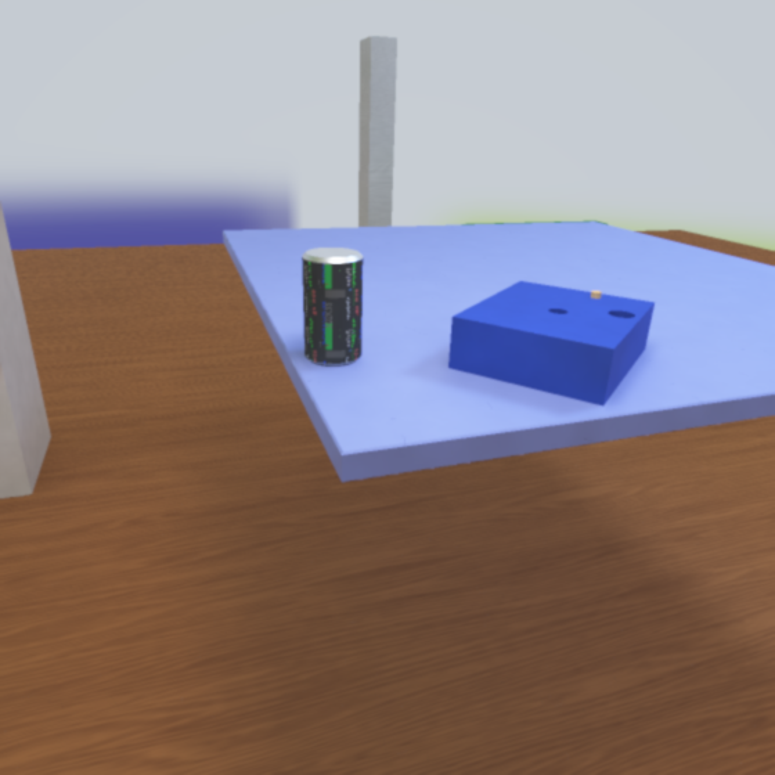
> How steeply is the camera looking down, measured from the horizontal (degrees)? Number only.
24
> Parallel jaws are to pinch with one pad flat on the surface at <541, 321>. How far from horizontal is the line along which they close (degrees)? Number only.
90
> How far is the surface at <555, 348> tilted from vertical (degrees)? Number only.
0
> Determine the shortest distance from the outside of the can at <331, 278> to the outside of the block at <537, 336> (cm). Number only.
10
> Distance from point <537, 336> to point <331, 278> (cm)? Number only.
22
